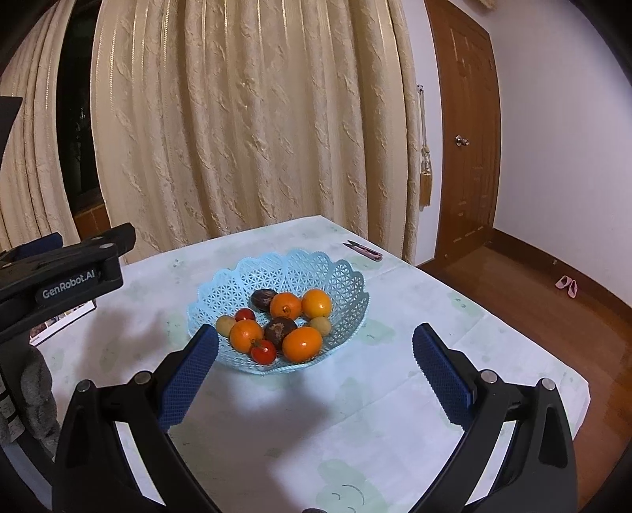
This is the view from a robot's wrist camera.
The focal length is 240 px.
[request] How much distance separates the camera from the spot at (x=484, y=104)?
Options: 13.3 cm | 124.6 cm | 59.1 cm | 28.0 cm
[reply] 124.6 cm
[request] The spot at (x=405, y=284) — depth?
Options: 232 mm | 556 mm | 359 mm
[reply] 359 mm
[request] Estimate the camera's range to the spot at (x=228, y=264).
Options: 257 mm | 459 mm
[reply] 459 mm
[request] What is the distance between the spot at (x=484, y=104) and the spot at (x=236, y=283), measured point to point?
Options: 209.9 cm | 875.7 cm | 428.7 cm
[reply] 209.9 cm
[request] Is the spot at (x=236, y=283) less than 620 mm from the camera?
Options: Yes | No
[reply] Yes
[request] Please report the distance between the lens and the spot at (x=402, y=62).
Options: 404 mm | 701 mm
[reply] 701 mm
